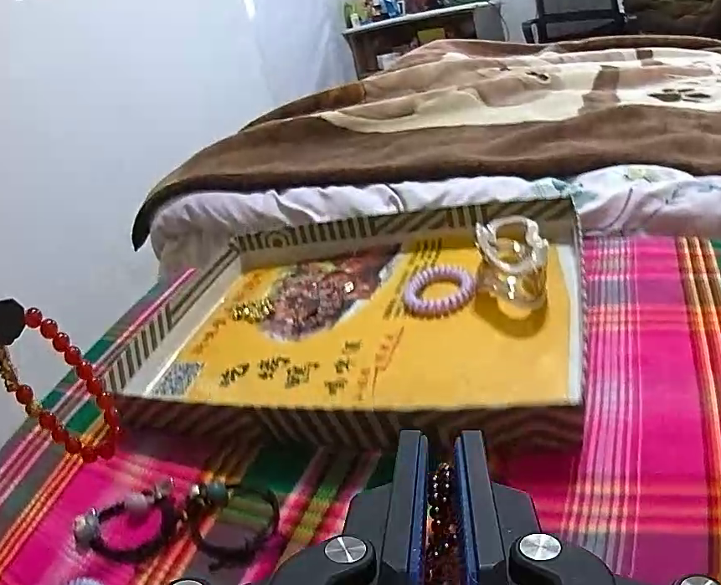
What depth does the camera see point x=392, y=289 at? 396 millimeters
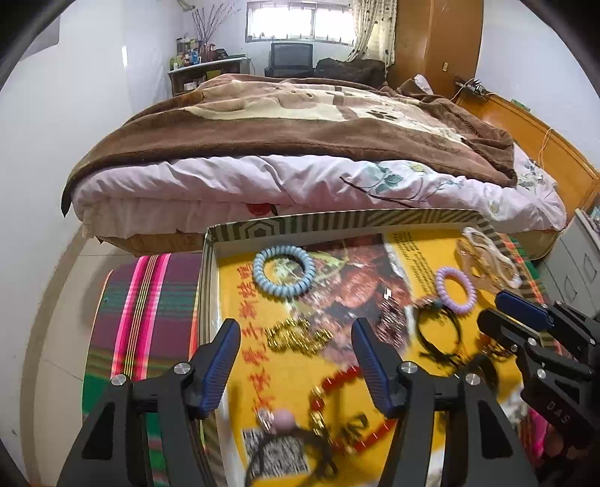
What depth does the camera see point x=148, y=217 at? 429 millimeters
